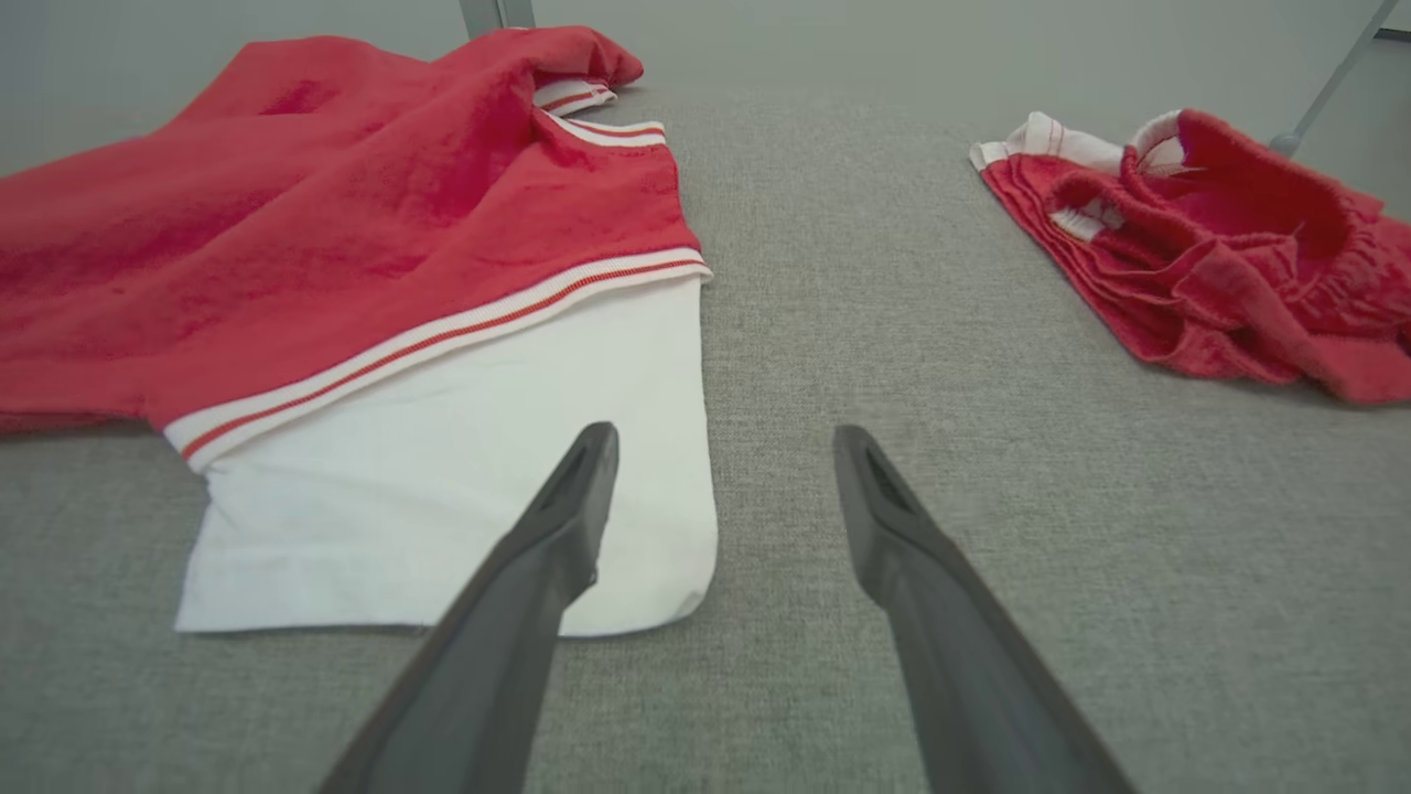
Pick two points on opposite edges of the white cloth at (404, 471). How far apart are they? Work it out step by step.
Actual size ≈ 13.7 cm
Edges: (209, 485), (708, 451)
Apparent size = sqrt((708 - 209)^2 + (485 - 451)^2) = 500 px
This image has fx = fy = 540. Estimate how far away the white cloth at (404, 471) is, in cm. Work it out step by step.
Depth = focal length * actual size / apparent size = 540 * 13.7 / 500 = 14.8 cm
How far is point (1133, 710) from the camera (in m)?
0.116
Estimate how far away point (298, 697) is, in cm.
11.7
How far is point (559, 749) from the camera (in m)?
0.112
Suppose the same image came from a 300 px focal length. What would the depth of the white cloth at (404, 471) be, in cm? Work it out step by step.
Depth = focal length * actual size / apparent size = 300 * 13.7 / 500 = 8.2 cm
